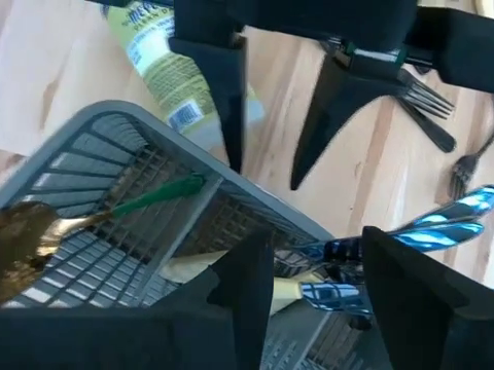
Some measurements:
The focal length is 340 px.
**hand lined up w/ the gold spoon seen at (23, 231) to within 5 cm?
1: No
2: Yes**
1

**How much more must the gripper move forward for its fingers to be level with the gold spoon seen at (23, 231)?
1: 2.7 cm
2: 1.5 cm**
2

